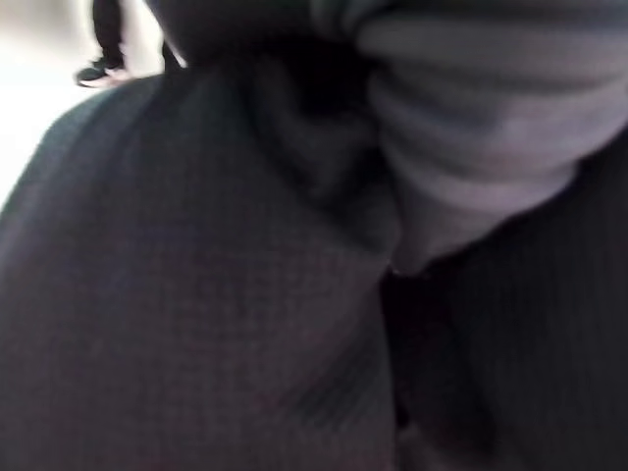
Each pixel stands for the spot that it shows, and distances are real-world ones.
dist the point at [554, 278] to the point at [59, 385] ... 10.4cm.
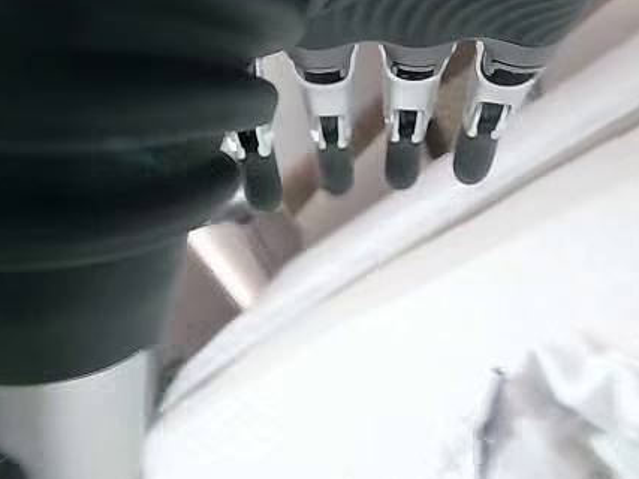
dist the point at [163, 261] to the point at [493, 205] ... 64.0cm.
